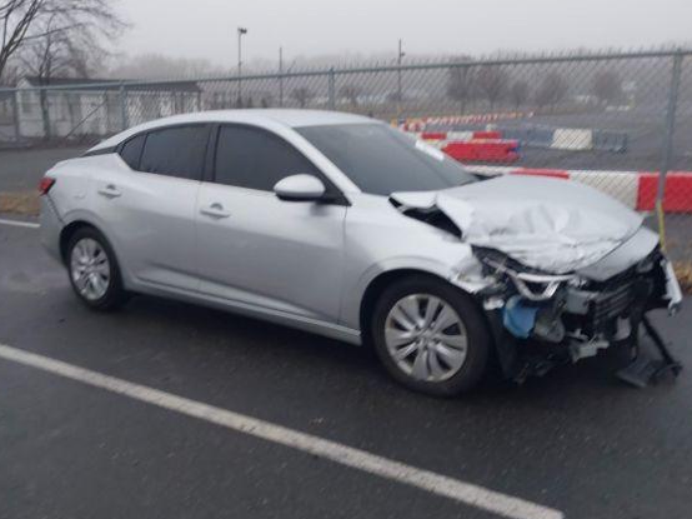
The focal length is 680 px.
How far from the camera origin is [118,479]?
10.2ft

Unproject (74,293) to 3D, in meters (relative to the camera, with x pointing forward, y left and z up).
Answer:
(5.89, 2.35, -0.29)

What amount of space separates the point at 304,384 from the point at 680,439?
2037 millimetres

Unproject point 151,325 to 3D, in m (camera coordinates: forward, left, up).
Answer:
(5.15, 1.47, -0.50)

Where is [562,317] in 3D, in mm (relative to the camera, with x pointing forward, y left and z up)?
(3562, -1136, -301)

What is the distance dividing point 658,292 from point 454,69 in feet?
12.4

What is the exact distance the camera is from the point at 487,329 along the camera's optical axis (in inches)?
140

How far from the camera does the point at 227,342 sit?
478 cm

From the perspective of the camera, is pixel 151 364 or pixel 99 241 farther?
pixel 99 241

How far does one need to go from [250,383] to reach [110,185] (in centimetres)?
205

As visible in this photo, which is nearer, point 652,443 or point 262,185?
point 652,443

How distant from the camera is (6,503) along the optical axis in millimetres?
2942

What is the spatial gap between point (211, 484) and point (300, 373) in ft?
4.16

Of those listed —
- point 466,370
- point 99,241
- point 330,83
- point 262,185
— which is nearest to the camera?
point 466,370

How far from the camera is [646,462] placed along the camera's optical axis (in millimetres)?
3173

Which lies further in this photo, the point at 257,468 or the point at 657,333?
the point at 657,333

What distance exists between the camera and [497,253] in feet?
11.5

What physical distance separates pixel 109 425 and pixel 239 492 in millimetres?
1014

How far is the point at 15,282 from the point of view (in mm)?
6436

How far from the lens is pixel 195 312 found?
5.46m

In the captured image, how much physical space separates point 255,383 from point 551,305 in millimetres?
1801

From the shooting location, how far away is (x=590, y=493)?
9.65ft

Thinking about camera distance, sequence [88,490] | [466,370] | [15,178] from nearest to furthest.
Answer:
[88,490]
[466,370]
[15,178]
